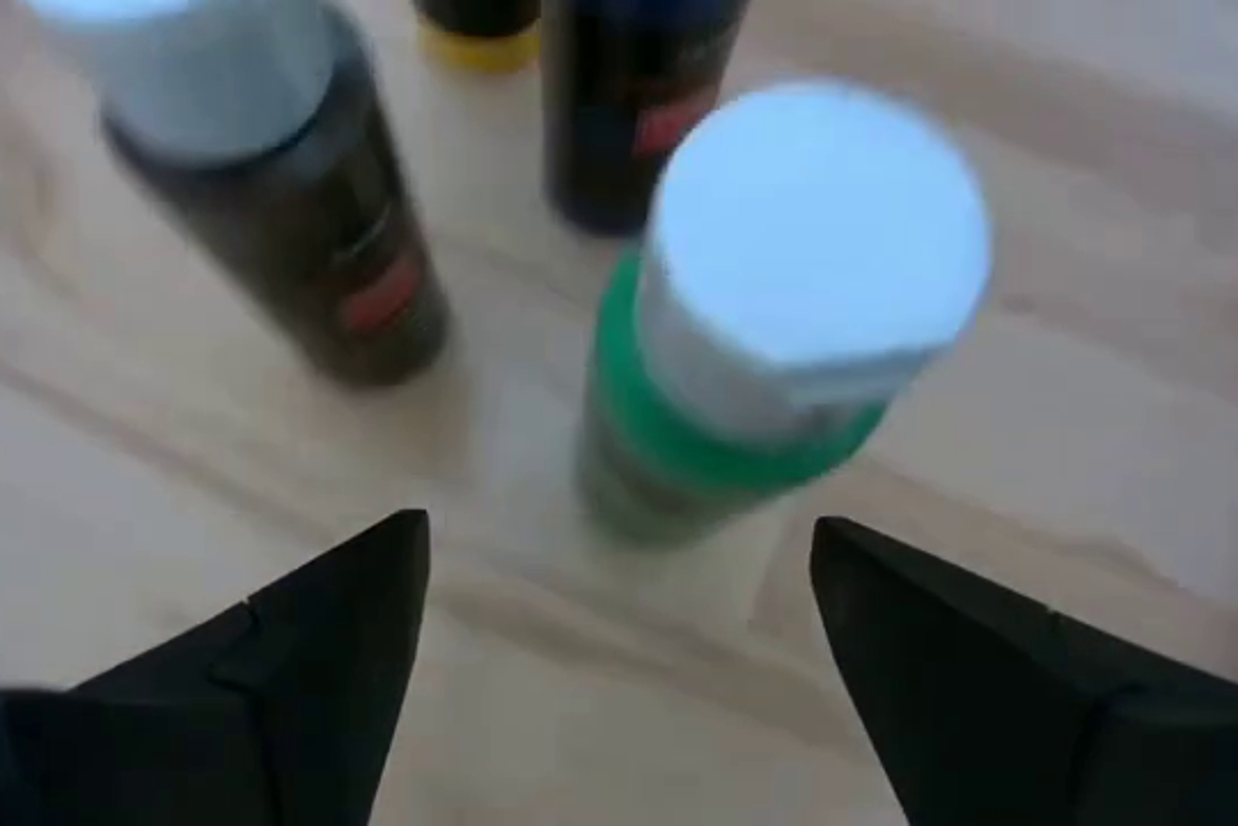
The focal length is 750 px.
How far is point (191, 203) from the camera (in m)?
0.088
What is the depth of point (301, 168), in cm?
8.6
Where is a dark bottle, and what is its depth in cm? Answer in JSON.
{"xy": [237, 81], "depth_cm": 7.3}
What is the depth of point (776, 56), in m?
0.184
